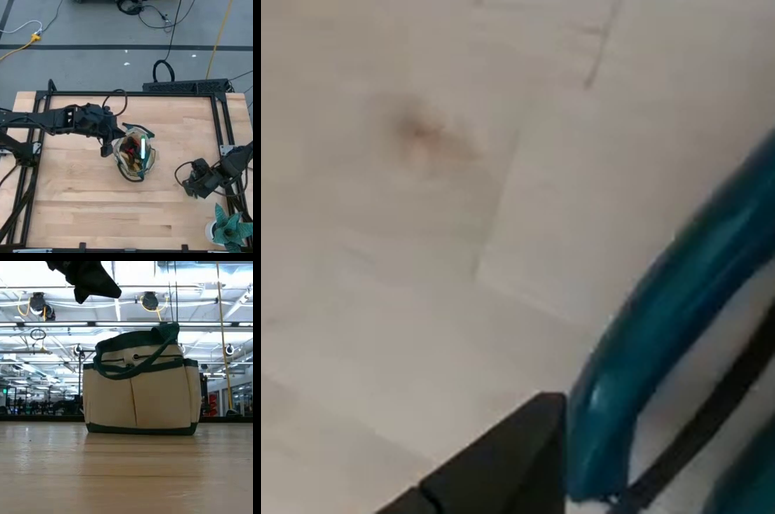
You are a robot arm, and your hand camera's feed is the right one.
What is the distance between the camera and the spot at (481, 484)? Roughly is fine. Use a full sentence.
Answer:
In camera coordinates, the spot at (481, 484) has a depth of 8 centimeters.
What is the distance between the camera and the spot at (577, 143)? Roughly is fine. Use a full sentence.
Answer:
In camera coordinates, the spot at (577, 143) has a depth of 16 centimeters.
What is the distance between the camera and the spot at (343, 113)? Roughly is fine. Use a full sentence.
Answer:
In camera coordinates, the spot at (343, 113) has a depth of 18 centimeters.
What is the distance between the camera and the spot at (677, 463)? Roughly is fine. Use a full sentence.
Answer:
In camera coordinates, the spot at (677, 463) has a depth of 16 centimeters.
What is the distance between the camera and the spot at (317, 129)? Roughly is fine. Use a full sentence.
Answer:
In camera coordinates, the spot at (317, 129) has a depth of 19 centimeters.
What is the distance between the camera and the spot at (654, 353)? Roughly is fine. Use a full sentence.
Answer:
In camera coordinates, the spot at (654, 353) has a depth of 14 centimeters.
